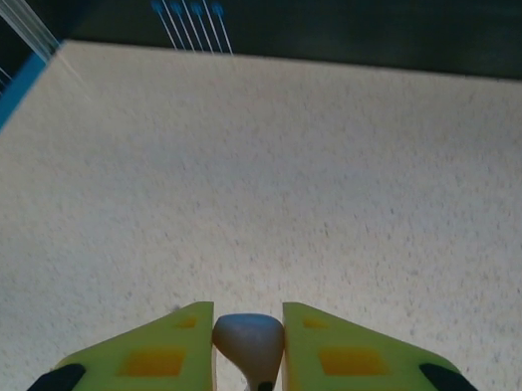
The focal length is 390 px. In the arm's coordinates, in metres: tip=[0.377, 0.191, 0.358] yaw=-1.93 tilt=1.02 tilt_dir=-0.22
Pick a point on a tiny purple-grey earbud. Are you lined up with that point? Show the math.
Tiny purple-grey earbud: at (250, 341)
Spot straight below the gripper: (249, 322)
Gap right in the picture: about 0.002 m
Gap up in the picture: about -0.005 m
Picture right, in the arm's axes = (cos(yaw), sin(yaw)) = (cos(-1.93), sin(-1.93)) = (-0.352, -0.936)
Picture up, in the arm's axes = (-sin(yaw), cos(yaw)) = (0.936, -0.352)
Move = gap right * picture right + gap up * picture up = 0.002 * (-0.352, -0.936) + (-0.005) * (0.936, -0.352) = (-0.005, 0.000) m
New position = tip + move = (0.377, 0.191) + (-0.005, 0.000) = (0.372, 0.191) m
Distance to move = sqrt((-0.005)^2 + 0.000^2) = 0.005 m
Lined up (within 0.02 m)? 0.005 < 0.02, so yes
